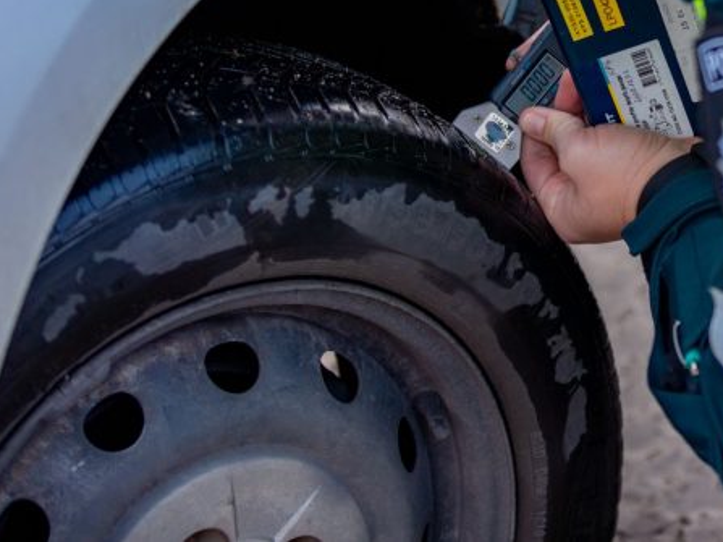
The distance separating the jacket cuff at pixel (670, 199) and the surface at (162, 301) is roughly 34 centimeters.
The distance between the lens and the jacket cuff is 173 centimeters.
The z-distance from the camera to the surface at (335, 13) is 208 centimeters.
